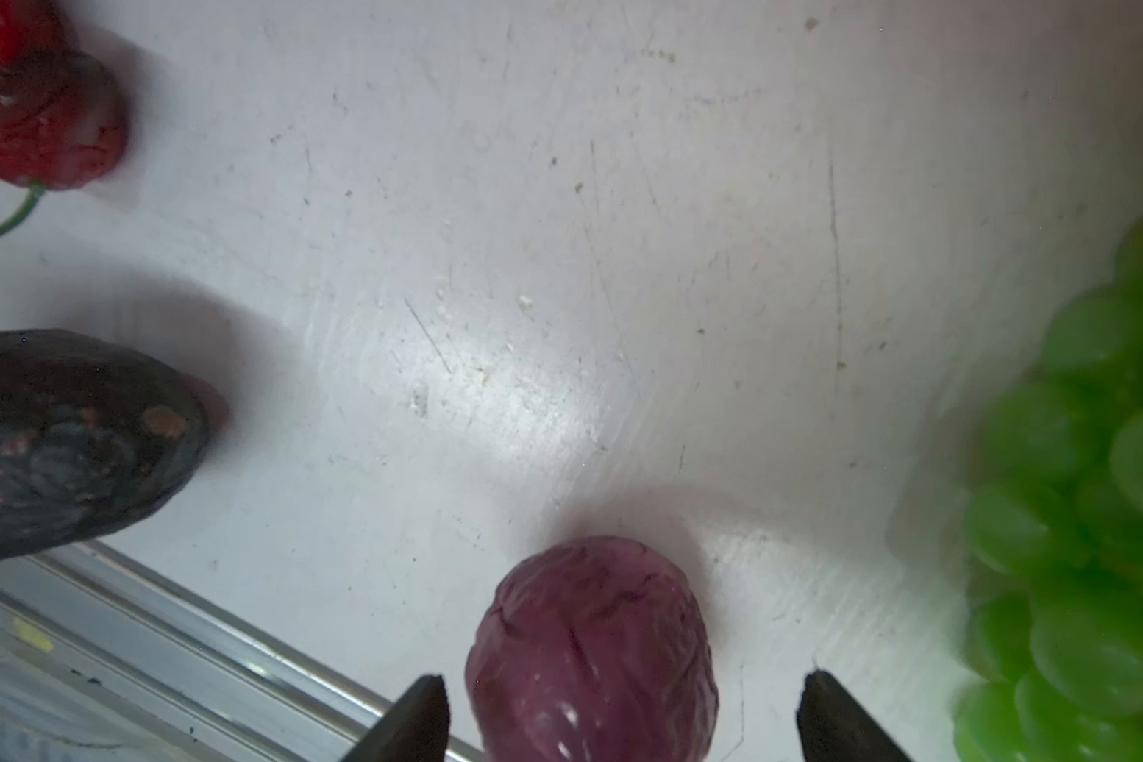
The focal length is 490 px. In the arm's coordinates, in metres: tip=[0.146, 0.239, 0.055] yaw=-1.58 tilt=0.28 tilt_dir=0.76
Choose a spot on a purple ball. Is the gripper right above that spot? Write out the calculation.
Purple ball: at (592, 682)
Spot straight below the gripper: (620, 700)
Gap right in the picture ≈ -0.006 m
Gap up in the picture ≈ 0.004 m
Picture right, in the arm's axes = (cos(yaw), sin(yaw)) = (cos(-1.58), sin(-1.58)) = (-0.009, -1.000)
Picture up, in the arm's axes = (-sin(yaw), cos(yaw)) = (1.000, -0.009)
Move = gap right · picture right + gap up · picture up = -0.006 · (-0.009, -1.000) + 0.004 · (1.000, -0.009) = (0.004, 0.006) m
New position = tip + move = (0.146, 0.239) + (0.004, 0.006) = (0.150, 0.245) m
Distance to move = √(0.004² + 0.006²) = 0.007 m
Lined up (within 0.02 m)? 0.007 < 0.02, so yes
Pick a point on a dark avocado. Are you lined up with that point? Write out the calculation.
Dark avocado: at (54, 445)
Spot straight below the gripper: (620, 700)
Gap right in the picture ≈ -0.126 m
Gap up in the picture ≈ 0.040 m
Picture right, in the arm's axes = (cos(yaw), sin(yaw)) = (cos(-1.58), sin(-1.58)) = (-0.009, -1.000)
Picture up, in the arm's axes = (-sin(yaw), cos(yaw)) = (1.000, -0.009)
Move = gap right · picture right + gap up · picture up = -0.126 · (-0.009, -1.000) + 0.040 · (1.000, -0.009) = (0.041, 0.126) m
New position = tip + move = (0.146, 0.239) + (0.041, 0.126) = (0.187, 0.365) m
Distance to move = √(0.041² + 0.126²) = 0.133 m
Lined up (within 0.02 m)? 0.133 ≥ 0.02, so no
